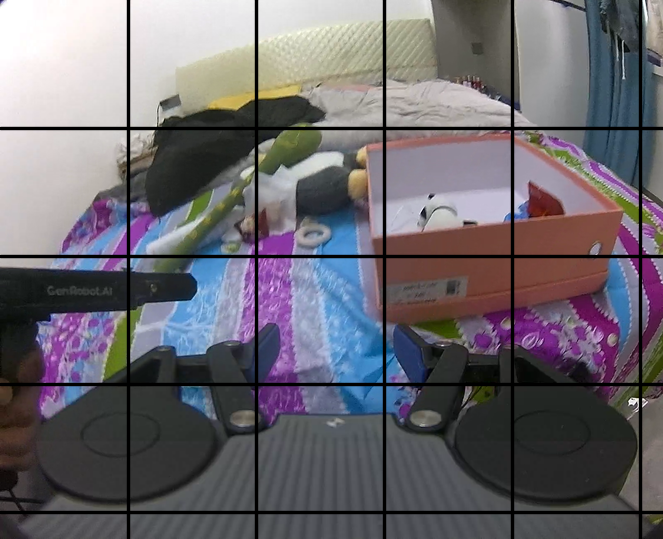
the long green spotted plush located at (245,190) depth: 55.7 centimetres
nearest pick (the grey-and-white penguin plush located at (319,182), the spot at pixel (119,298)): the spot at pixel (119,298)
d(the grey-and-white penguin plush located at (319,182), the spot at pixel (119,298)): 44.1 centimetres
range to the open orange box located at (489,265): 28.7 centimetres
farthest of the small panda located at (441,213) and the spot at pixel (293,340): the small panda located at (441,213)
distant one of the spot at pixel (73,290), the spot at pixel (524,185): the spot at pixel (524,185)
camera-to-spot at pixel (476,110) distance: 98.0 centimetres
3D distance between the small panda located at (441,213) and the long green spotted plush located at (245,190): 35.7 centimetres
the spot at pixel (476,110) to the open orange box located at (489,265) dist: 96.4 centimetres
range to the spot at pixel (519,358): 7.6 centimetres
